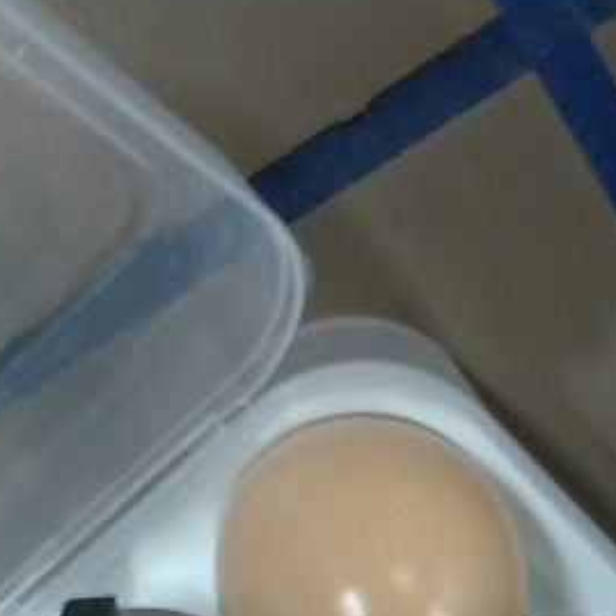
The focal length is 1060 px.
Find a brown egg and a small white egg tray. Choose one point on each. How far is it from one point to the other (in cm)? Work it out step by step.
Brown egg: pixel (369, 575), depth ≈ 13.1 cm
Small white egg tray: pixel (349, 367), depth ≈ 14.9 cm
Gap across the image ≈ 2.5 cm
Depth gap = 14.9 - 13.1 = 1.8 cm
Distance = √(gap across the image² + depth gap²) = √(2.5² + 1.8²) = 3.1 cm
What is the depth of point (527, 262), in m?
0.176
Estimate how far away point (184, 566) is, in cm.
15.6
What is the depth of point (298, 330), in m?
0.173
